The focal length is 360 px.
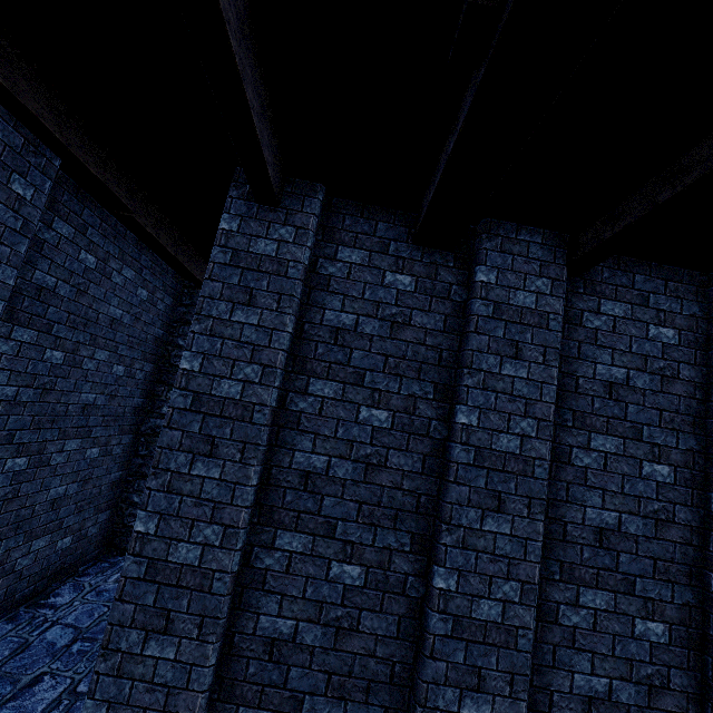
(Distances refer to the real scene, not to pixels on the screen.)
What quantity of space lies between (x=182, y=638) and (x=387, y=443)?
245cm

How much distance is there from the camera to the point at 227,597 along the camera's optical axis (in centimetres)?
316

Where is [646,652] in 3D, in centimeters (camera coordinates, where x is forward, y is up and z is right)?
(342, -284, 278)

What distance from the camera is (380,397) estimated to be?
12.2 feet

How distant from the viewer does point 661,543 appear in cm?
360

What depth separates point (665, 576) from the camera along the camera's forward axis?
3543mm

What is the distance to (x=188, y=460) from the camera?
10.9ft

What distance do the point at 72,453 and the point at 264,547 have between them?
176 inches

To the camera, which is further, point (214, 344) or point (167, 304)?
point (167, 304)

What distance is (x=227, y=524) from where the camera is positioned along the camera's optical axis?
3244 millimetres

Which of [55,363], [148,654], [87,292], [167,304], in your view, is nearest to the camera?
[148,654]

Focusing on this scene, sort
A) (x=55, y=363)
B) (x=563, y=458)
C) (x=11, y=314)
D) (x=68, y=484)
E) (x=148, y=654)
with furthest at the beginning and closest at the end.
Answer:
(x=68, y=484) > (x=55, y=363) > (x=11, y=314) > (x=563, y=458) > (x=148, y=654)

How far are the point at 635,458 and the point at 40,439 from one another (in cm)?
758

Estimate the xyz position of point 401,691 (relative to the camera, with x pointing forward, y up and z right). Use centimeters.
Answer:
(326, -306, 41)

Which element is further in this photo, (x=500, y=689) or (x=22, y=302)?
(x=22, y=302)

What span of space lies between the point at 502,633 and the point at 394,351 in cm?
276

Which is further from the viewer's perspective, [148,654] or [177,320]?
[177,320]

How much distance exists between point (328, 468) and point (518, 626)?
2216 mm

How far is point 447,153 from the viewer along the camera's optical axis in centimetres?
278

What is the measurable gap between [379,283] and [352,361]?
3.01 feet

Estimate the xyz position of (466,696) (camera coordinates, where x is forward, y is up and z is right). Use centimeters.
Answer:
(310, -296, 96)

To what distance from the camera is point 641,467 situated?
371cm

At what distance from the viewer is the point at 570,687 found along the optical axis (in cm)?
333
